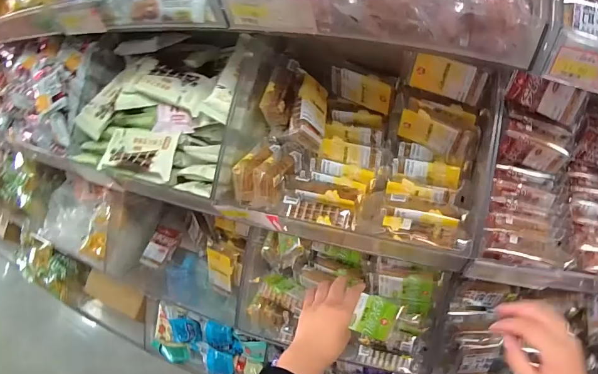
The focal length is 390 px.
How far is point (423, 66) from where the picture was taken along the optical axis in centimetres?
44.0

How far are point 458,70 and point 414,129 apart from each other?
0.321 feet

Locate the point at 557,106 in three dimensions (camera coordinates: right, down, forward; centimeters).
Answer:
(31.3, -10.2, 39.1)

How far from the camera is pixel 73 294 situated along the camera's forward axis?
934mm

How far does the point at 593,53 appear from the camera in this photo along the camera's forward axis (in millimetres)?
235

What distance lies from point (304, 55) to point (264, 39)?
6.7 centimetres

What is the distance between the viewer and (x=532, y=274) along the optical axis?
356mm

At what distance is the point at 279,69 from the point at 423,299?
1.281 feet

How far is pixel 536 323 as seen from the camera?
0.272m

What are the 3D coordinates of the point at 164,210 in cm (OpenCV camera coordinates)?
(-31.2, 5.3, 85.5)

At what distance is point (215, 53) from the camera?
557 millimetres

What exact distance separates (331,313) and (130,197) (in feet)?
1.632

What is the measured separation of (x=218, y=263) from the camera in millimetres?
687

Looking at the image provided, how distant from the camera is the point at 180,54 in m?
0.557

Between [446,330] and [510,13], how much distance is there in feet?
1.509

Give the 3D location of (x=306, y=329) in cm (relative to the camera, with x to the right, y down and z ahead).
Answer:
(0.4, 17.9, 46.7)

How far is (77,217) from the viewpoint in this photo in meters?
0.767

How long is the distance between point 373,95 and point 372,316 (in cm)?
30.9
